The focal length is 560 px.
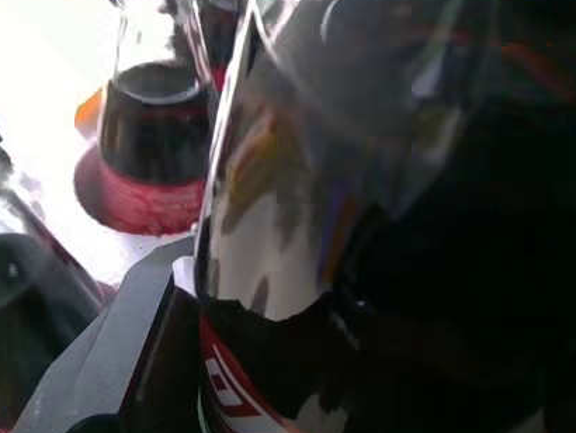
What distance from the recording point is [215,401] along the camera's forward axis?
6.9cm

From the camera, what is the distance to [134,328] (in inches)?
2.69

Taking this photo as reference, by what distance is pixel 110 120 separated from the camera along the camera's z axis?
18.4 cm

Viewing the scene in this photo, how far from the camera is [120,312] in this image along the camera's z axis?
71mm

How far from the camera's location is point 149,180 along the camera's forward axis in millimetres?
187

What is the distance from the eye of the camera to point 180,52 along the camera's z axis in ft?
0.56

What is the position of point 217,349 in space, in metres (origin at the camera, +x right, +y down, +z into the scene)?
(-0.008, 0.016, 0.067)

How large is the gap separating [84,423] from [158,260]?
0.03m

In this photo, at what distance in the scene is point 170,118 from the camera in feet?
0.58

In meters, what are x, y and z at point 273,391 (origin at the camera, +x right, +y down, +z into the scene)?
(-0.002, 0.019, 0.060)

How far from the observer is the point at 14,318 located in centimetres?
12.1

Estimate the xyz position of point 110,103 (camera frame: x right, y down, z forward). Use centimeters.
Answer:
(-5.8, -3.7, 18.2)

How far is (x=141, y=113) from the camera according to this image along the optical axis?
178 mm
